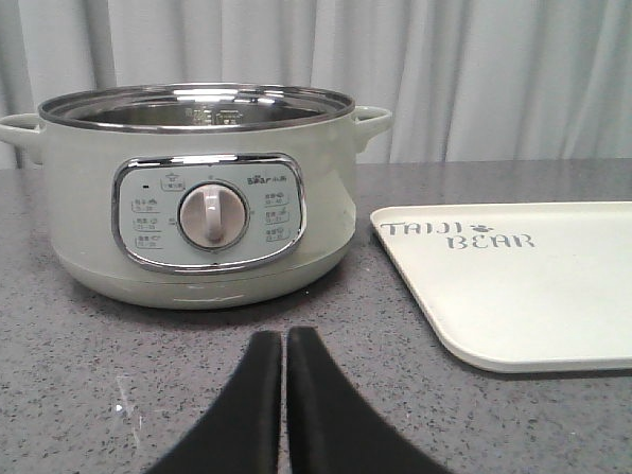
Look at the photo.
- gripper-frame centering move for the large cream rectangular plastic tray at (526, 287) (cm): 18.9 to the right, 11.4 down
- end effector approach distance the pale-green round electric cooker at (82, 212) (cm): 22.1
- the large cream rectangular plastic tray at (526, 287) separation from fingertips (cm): 33.3
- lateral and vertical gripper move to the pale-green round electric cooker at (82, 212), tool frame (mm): 124 to the left, 42 down
